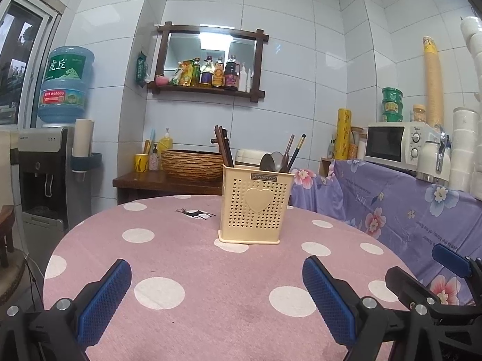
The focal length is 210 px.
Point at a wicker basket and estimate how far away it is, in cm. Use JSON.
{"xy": [194, 163], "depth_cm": 99.5}
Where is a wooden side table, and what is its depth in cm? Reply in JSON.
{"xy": [167, 178], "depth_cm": 107.8}
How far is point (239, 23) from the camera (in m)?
1.17
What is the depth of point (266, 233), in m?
0.44
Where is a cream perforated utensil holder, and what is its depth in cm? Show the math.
Pixel: (255, 205)
Endpoints: (222, 203), (286, 208)
Size in the image = √((286 − 222)² + (208 − 203)²) = 64 px
Physical size ≈ 13.4 cm
Depth = focal length × physical size / size in the image = 210 × 13.4 / 64 = 44.0 cm
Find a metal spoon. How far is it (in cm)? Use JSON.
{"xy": [271, 161], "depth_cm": 45.0}
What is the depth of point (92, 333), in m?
0.06
